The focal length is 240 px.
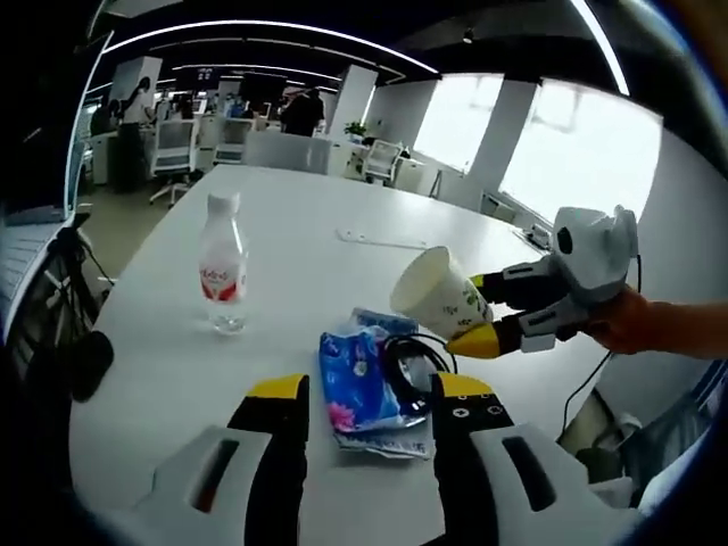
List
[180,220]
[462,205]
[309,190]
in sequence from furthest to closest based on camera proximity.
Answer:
[462,205]
[309,190]
[180,220]

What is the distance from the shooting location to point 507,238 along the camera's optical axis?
3.803 feet

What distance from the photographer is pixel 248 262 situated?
379 millimetres

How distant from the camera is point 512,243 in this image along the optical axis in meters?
1.093

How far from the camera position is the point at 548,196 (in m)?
2.043

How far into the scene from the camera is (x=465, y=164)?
124.99 inches

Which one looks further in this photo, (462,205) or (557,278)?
(462,205)

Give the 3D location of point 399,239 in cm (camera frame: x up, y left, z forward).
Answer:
(8.6, -7.8, 64.7)

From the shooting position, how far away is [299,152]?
39.13 inches

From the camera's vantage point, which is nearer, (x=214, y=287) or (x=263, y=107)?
(x=214, y=287)

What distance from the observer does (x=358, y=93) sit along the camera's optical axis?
4.647 metres

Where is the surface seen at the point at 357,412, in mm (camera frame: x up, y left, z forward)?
(-139, 13, 208)

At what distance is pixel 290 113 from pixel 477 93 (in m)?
2.928

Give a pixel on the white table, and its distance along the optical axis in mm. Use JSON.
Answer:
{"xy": [296, 216], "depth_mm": 574}

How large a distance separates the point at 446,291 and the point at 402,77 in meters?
6.510

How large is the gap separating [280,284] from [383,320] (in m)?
0.170

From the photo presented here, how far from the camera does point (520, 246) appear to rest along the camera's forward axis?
1.134 meters

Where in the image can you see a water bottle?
(223, 264)

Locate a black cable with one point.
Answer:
(407, 364)

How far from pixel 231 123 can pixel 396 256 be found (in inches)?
96.33

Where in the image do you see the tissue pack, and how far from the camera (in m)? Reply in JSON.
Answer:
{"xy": [362, 393], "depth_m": 0.235}
